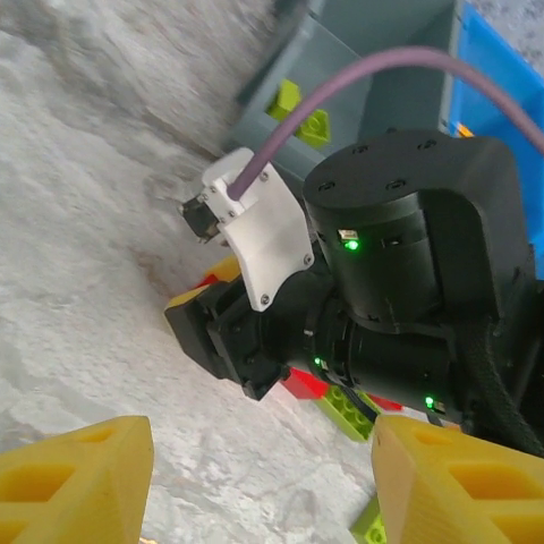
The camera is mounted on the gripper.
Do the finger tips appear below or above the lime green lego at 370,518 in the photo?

Above.

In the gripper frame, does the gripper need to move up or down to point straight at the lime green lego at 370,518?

Down.

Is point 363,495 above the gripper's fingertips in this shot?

No.

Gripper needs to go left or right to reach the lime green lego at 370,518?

Right.

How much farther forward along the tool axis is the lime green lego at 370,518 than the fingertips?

17.6 centimetres.

